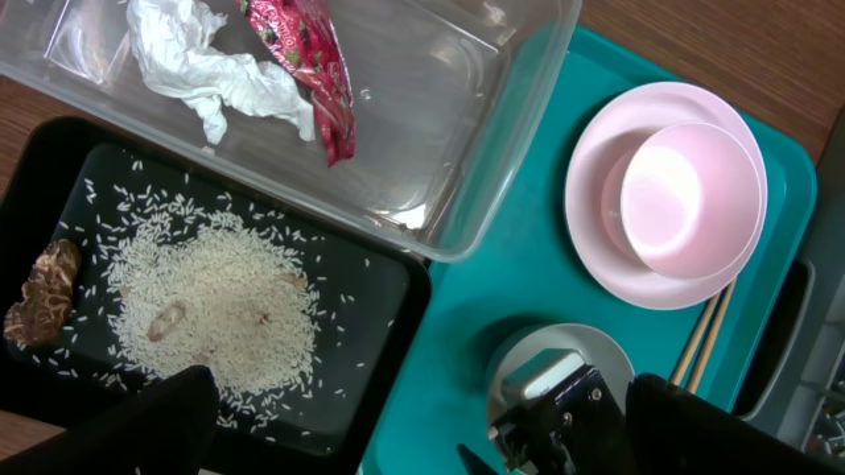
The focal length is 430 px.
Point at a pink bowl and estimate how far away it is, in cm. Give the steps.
Position in the image: (681, 197)
Edge pixels: (641, 147), (732, 263)
Span in the image = √((732 − 641)² + (263 − 147)²) = 147 px
Actual span ≈ 11.5 cm
Depth = focal length × actual span ÷ span in the image = 430 × 11.5 ÷ 147 = 33.6 cm
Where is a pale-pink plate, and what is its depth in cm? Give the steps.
Position in the image: (662, 104)
Edge pixels: (666, 82), (666, 309)
Span in the image = 309 − 82 = 227 px
Actual span ≈ 18.5 cm
Depth = focal length × actual span ÷ span in the image = 430 × 18.5 ÷ 227 = 35.0 cm
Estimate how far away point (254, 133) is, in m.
0.31
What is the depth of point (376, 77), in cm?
32.6
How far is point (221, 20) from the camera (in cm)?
27.9
